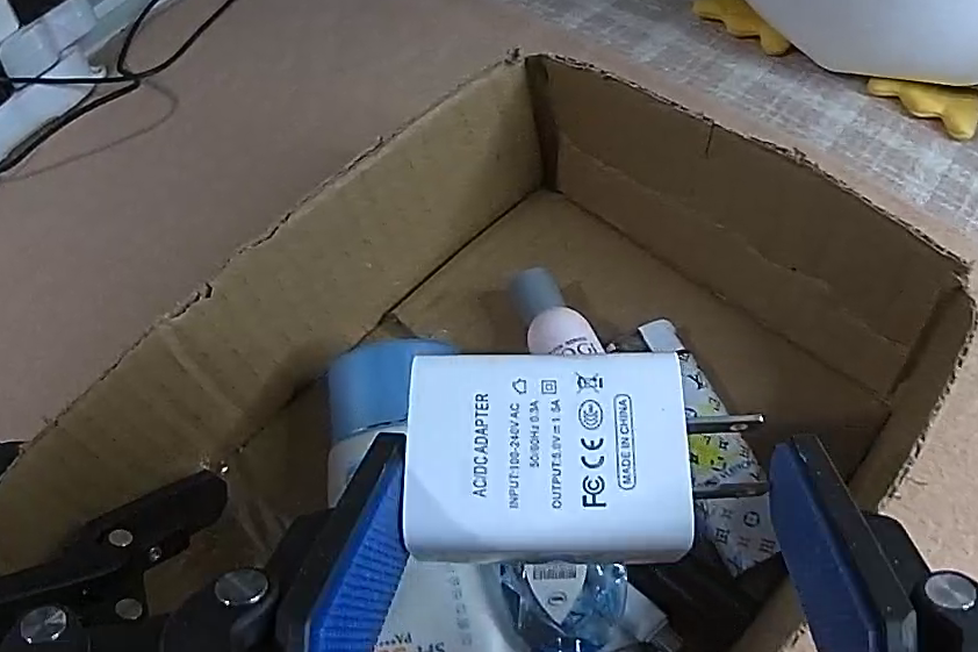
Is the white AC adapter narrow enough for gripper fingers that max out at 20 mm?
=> No.
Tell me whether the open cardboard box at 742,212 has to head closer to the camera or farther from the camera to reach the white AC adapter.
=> closer
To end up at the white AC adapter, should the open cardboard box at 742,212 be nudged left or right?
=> left
